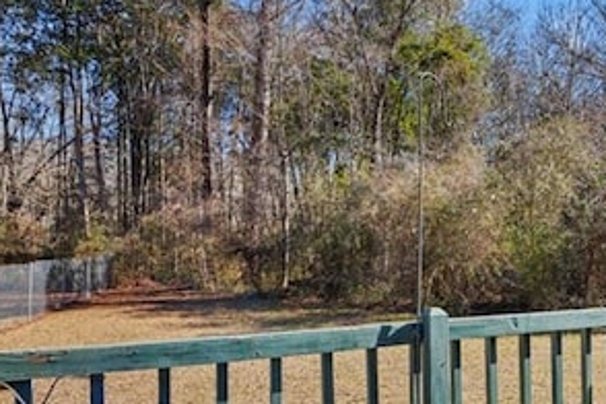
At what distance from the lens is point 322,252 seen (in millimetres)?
11831

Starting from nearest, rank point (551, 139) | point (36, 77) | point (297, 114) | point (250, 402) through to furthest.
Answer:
point (250, 402) < point (551, 139) < point (297, 114) < point (36, 77)

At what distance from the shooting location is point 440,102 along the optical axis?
1481 cm

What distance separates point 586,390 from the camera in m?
2.41

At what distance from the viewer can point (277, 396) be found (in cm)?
212

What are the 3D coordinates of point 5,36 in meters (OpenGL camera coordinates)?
(-8.08, 4.58, -18.90)

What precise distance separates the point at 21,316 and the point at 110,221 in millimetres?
8160

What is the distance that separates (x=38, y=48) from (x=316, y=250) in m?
11.8

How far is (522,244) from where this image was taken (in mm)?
8853

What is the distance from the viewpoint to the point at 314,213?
12072 millimetres

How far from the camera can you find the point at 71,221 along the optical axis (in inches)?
710

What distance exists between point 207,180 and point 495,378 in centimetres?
1293

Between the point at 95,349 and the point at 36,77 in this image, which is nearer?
the point at 95,349

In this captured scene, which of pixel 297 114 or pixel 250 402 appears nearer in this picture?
pixel 250 402

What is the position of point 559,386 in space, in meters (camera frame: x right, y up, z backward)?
(1.14, -0.82, -2.35)

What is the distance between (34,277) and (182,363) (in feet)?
32.3

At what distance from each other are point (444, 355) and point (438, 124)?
13.1 metres

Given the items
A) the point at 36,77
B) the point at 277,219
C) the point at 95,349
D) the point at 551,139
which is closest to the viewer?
the point at 95,349

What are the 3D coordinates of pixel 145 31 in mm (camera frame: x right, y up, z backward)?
(-4364, 4915, -18831)

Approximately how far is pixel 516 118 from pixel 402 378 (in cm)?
1076

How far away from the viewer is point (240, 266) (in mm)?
13802

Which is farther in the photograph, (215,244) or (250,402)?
(215,244)

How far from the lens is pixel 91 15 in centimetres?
1891
